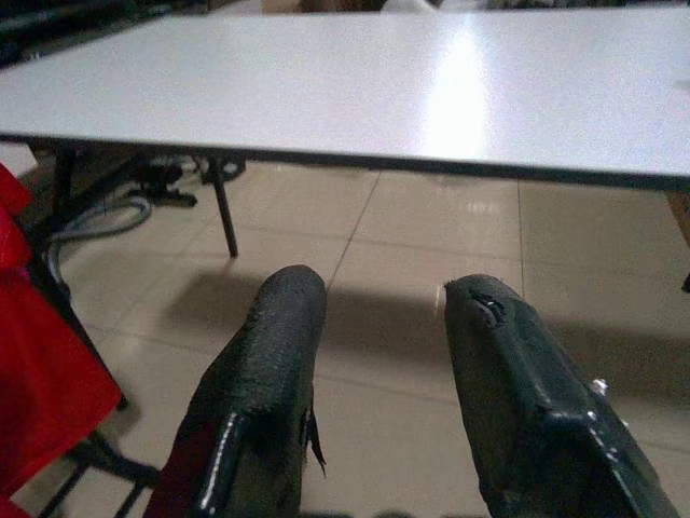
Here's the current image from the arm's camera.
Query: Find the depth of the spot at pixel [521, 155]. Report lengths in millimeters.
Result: Maybe 388 millimeters.
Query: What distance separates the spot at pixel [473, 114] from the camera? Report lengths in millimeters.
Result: Roughly 466 millimeters from the viewpoint.
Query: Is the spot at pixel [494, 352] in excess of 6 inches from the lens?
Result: no
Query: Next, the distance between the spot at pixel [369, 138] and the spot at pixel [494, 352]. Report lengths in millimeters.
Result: 388 millimeters or so.
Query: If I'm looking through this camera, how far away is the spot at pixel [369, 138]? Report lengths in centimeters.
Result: Maybe 43.4 centimeters.
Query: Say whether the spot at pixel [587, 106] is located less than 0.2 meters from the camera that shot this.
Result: no
